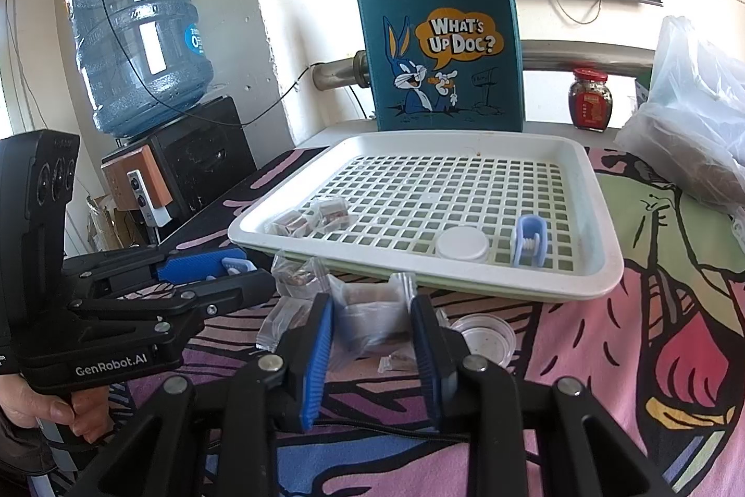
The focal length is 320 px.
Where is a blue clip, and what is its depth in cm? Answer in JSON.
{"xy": [531, 228], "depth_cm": 21.2}
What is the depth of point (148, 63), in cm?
38.0
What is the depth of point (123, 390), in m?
0.160
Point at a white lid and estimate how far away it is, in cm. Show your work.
Position in the image: (468, 244)
Endpoints: (435, 244), (488, 244)
Size in pixels = 488 - 435 = 53 px
Actual size: about 3.8 cm
Depth = focal length * actual size / size in pixels = 320 * 3.8 / 53 = 22.9 cm
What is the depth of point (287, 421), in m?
0.065
